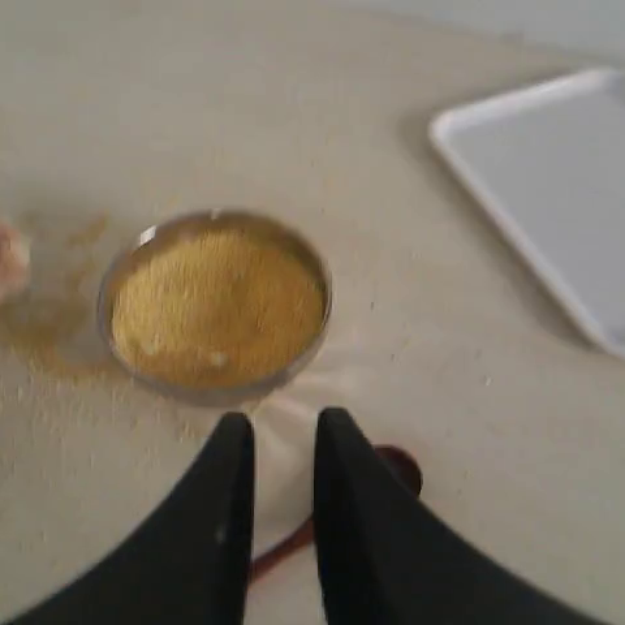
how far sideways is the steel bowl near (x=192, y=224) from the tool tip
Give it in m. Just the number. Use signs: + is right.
-0.058
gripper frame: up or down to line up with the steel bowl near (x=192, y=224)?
down
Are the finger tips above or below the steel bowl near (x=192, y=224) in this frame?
below
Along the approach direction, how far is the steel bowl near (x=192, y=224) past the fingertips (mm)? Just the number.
319
